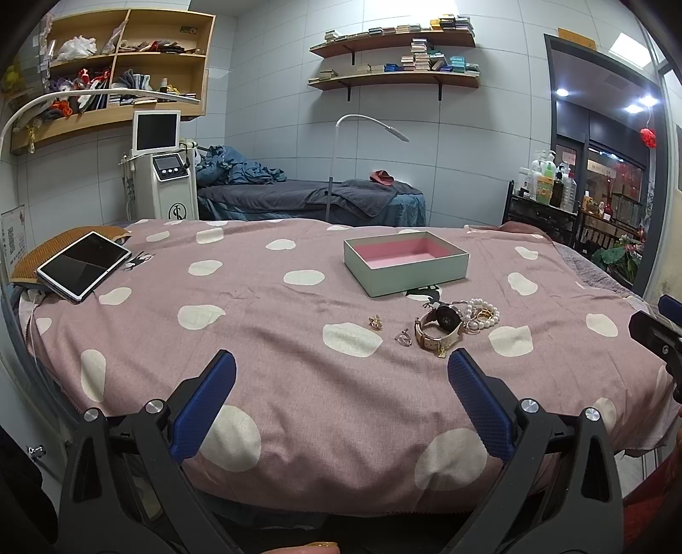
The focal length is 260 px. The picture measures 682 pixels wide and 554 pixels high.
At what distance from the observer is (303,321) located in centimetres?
31.9

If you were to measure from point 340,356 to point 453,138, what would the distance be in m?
1.607

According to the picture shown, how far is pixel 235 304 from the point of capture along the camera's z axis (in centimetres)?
35.3

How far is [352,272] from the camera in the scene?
1.576 ft

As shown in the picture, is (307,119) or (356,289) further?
(307,119)

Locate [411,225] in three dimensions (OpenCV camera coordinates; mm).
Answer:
(354, -249, 1265)

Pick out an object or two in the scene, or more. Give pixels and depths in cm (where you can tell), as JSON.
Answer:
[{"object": "silver ring", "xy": [403, 338]}, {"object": "open pale green box", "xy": [407, 279], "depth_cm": 41.6}, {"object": "pink spotted bedspread", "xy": [273, 362], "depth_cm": 25.6}, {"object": "floor lamp", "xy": [332, 171]}, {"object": "beige strap", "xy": [439, 326], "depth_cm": 32.3}, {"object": "beauty machine", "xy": [164, 171], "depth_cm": 114.5}]

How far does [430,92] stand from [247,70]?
6.556 feet

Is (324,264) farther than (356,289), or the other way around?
(324,264)

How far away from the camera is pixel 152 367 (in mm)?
219

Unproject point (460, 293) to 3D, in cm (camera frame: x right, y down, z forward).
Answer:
(19.9, 3.1, 40.3)

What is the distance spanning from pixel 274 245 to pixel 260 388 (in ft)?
1.365

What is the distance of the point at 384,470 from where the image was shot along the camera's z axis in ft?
0.549

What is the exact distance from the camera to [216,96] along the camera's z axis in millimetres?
2202

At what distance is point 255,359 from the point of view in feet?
0.847

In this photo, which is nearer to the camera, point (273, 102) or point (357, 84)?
point (357, 84)

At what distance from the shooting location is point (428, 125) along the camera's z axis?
55.81 inches

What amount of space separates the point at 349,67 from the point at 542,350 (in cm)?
201.8
